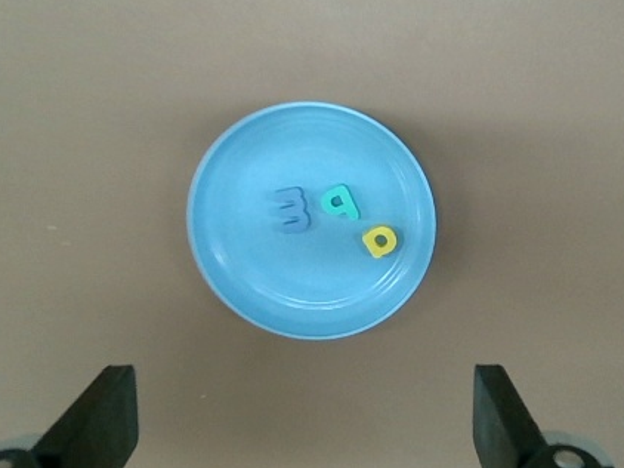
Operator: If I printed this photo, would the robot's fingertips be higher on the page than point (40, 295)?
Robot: No.
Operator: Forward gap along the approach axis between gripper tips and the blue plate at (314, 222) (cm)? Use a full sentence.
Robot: For the fingertips to be even with the blue plate, the arm must advance 30.6 cm.
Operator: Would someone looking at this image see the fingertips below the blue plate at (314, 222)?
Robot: Yes.
